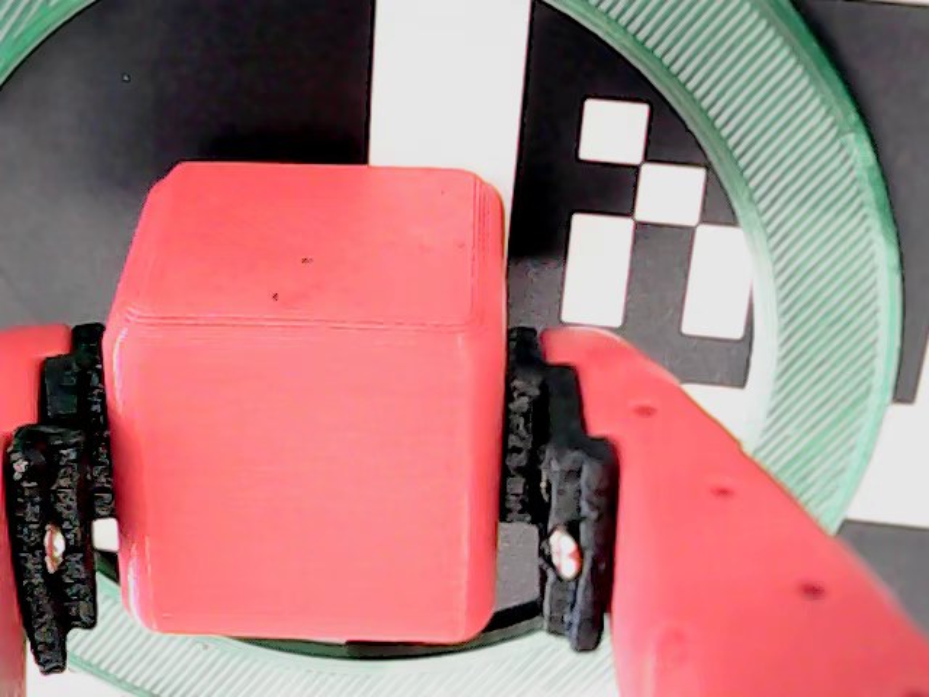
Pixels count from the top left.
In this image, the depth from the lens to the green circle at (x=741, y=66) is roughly 14 cm.
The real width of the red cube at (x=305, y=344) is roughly 5 cm.
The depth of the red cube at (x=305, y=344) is 11 cm.
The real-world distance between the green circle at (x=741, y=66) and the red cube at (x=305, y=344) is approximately 8 cm.
